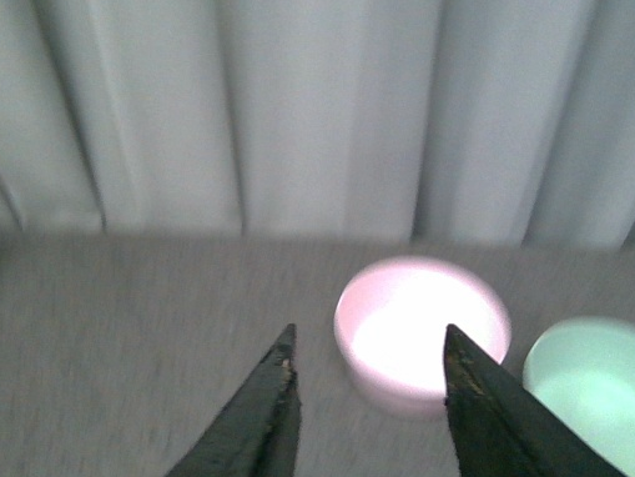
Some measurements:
Checking the point at (x=503, y=456) against the point at (x=507, y=194), the one with less depth is the point at (x=503, y=456).
In this image, the depth of the point at (x=535, y=261) is roughly 18.3 in.
Depth-wise, of the point at (x=312, y=21) and the point at (x=500, y=140), the nearer is the point at (x=312, y=21).
Measured point to point, the point at (x=312, y=21) and the point at (x=507, y=194) are 9.3 in apart.
From the lens, the point at (x=369, y=18) is about 14.0 in away.
